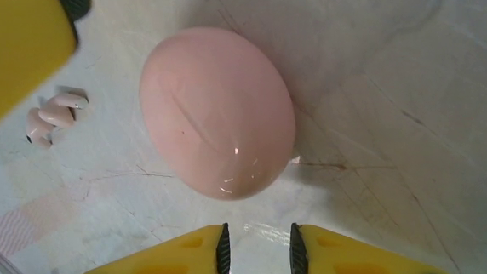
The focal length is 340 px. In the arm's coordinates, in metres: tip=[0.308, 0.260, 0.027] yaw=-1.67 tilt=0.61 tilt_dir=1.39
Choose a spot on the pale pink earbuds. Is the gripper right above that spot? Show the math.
Pale pink earbuds: pixel (54, 114)
Where the gripper would land: (290, 208)
Error right in the picture: about -0.130 m
Error up in the picture: about 0.006 m
Picture right, in the arm's axes = (cos(yaw), sin(yaw)) = (cos(-1.67), sin(-1.67)) = (-0.099, -0.995)
Picture up, in the arm's axes = (-sin(yaw), cos(yaw)) = (0.995, -0.099)
Move = error right * picture right + error up * picture up = -0.130 * (-0.099, -0.995) + 0.006 * (0.995, -0.099) = (0.019, 0.129) m
New position = tip + move = (0.308, 0.260) + (0.019, 0.129) = (0.327, 0.389) m
Distance to move = sqrt(0.019^2 + 0.129^2) = 0.130 m
Lined up (within 0.02 m)? 0.130 >= 0.02, so no
